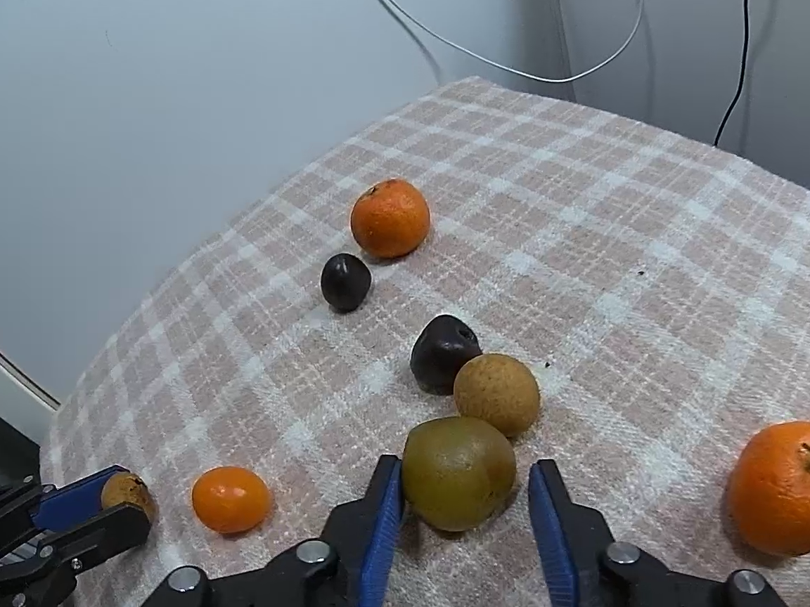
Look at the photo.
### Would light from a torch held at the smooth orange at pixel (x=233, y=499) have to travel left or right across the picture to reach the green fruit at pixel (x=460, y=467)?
Right.

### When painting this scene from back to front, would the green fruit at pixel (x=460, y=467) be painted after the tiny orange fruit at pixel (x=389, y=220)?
Yes.

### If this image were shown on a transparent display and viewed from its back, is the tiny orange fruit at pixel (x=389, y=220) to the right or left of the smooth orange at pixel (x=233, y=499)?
Left.

